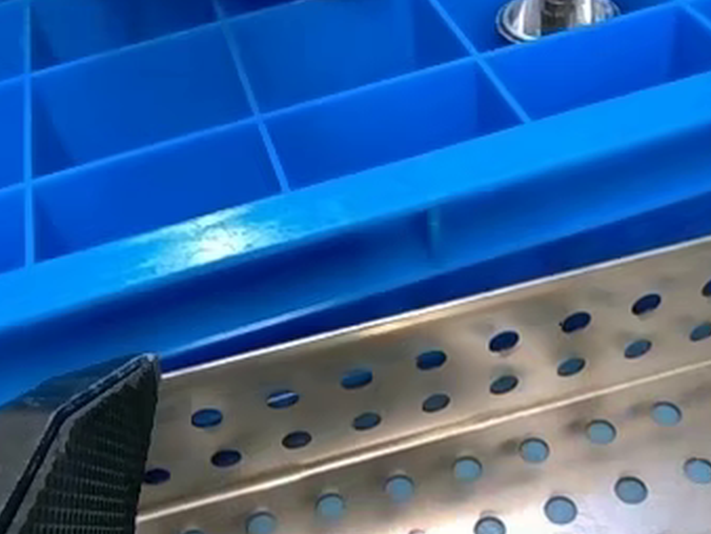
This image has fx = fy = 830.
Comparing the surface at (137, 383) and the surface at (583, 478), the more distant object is the surface at (583, 478).
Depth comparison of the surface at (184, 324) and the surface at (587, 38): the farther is the surface at (587, 38).
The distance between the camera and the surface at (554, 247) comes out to 16.8 cm.
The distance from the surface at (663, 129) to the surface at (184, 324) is 9.4 cm.
